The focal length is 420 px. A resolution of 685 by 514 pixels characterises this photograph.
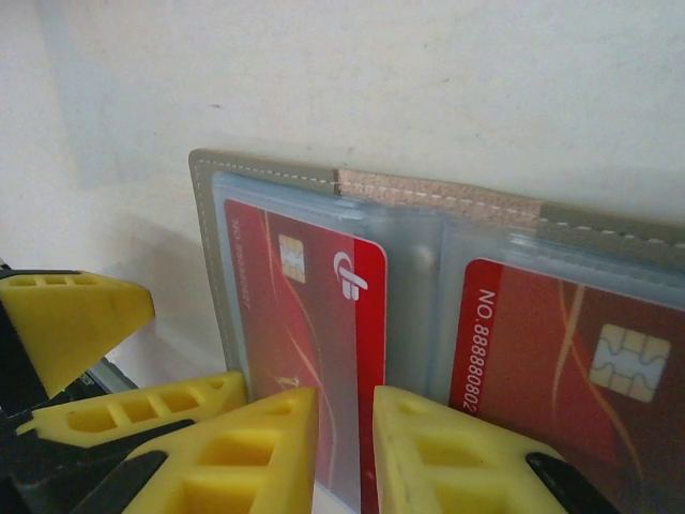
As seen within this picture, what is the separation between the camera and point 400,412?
7.7 cm

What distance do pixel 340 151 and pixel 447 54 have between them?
0.031 metres

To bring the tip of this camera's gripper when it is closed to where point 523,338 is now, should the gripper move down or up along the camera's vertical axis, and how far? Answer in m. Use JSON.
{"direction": "up", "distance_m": 0.020}

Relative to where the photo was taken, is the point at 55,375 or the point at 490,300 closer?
the point at 490,300

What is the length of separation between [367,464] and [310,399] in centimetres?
3.6

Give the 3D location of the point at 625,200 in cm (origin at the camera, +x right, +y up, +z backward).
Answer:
(4.2, 0.8, -6.2)

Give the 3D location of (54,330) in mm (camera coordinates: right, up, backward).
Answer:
(-126, -32, -183)

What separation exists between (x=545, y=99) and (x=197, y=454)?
3.02 inches

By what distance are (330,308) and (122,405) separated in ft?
0.222

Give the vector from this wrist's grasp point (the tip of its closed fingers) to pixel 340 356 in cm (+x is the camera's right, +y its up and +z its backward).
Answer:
(-0.1, 1.0, -0.7)

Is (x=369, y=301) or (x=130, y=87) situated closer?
(x=369, y=301)

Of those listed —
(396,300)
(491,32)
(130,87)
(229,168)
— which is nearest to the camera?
(491,32)

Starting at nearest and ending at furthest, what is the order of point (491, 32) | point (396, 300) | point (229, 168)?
point (491, 32)
point (396, 300)
point (229, 168)

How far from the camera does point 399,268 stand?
86 millimetres

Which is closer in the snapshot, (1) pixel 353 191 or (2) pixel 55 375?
(1) pixel 353 191

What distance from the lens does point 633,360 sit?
0.200ft

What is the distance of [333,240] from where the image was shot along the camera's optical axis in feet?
0.297

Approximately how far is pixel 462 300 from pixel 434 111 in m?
0.035

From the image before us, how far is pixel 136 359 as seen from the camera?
0.806ft

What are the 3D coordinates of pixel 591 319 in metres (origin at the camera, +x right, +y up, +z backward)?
(0.038, -0.009, -0.063)

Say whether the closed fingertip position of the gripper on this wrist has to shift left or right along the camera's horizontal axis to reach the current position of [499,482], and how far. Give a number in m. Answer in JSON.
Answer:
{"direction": "right", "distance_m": 0.021}

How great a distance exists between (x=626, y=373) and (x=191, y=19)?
13.2 cm

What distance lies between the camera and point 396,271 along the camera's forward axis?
0.086m

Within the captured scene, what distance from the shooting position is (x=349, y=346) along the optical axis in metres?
0.097

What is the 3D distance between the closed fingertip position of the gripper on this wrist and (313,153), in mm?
60

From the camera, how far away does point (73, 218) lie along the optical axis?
9.79 inches

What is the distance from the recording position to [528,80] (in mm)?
66
